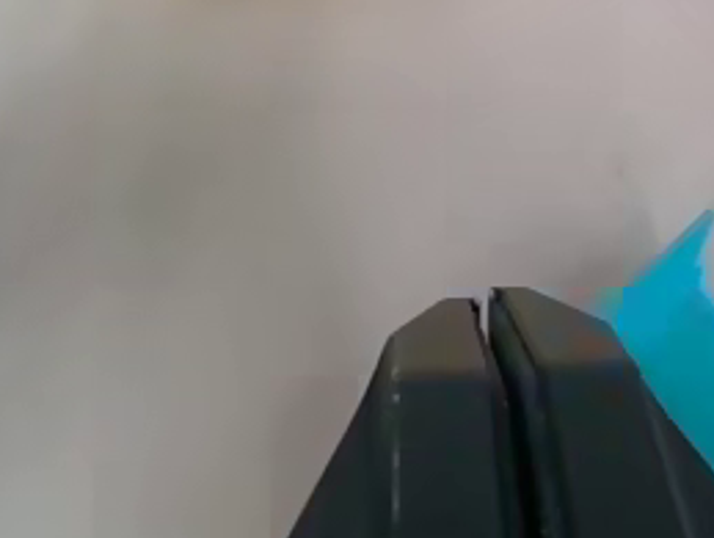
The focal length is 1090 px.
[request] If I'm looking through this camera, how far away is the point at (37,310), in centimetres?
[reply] Somewhere near 31.1 centimetres.
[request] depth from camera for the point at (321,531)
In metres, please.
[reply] Depth: 0.068 metres.
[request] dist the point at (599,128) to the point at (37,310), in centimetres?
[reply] It comes to 17.9 centimetres.
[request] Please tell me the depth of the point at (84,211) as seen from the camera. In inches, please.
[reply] The camera is 13.1 inches from the point at (84,211).
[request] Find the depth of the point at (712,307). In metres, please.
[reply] That's 0.282 metres.
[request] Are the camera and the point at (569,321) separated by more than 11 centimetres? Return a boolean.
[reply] False
